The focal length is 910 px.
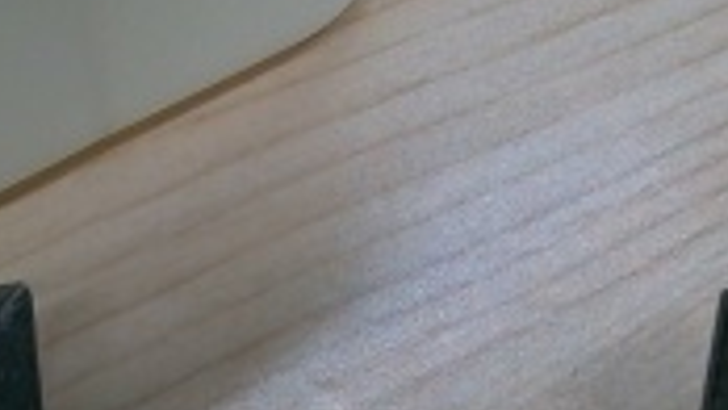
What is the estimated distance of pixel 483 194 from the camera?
0.405 feet

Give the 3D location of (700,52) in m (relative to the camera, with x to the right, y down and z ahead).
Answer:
(0.049, -0.022, 0.141)

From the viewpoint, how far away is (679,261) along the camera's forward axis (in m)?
0.12

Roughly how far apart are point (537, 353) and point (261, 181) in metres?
0.04

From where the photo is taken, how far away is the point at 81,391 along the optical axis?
0.10 metres

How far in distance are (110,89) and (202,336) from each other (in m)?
0.03

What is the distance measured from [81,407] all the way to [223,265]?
0.03m

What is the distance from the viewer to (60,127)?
0.363 feet

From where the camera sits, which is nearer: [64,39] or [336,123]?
[64,39]

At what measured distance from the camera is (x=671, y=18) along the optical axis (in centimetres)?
14.5

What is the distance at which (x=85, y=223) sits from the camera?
0.380ft

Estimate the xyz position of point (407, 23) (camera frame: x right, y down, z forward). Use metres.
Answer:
(0.006, -0.027, 0.140)

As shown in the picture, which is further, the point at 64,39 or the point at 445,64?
the point at 445,64

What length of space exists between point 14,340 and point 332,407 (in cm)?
3.9

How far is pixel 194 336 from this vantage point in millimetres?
108

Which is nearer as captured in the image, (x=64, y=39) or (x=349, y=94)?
(x=64, y=39)

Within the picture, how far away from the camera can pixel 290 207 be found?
0.393 feet

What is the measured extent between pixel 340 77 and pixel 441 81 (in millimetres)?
14

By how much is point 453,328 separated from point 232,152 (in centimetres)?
3.8

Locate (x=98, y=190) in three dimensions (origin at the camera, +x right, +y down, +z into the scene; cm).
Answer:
(-3.5, -0.2, 11.9)

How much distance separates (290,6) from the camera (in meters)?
0.12
